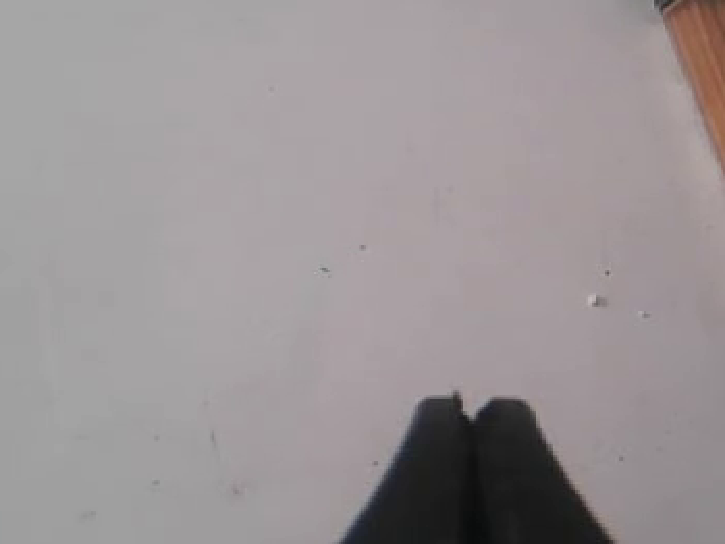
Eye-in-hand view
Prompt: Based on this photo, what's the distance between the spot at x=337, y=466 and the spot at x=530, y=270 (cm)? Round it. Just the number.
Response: 10

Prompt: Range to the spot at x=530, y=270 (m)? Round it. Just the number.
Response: 0.36

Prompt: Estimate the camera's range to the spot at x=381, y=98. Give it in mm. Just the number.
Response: 429

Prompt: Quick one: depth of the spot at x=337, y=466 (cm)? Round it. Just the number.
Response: 30

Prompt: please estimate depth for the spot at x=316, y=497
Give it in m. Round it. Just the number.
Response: 0.30

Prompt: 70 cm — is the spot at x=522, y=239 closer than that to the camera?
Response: Yes

